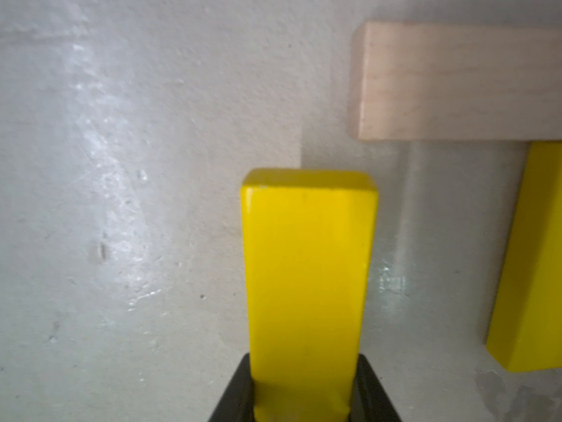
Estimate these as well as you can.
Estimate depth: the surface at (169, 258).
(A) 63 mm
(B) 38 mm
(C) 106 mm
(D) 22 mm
C
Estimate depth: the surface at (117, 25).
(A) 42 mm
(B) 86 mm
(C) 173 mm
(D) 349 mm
B
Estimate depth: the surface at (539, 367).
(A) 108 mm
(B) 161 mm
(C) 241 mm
A
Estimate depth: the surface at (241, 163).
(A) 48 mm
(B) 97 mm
B
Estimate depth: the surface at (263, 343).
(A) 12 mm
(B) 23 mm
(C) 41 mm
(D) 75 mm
D
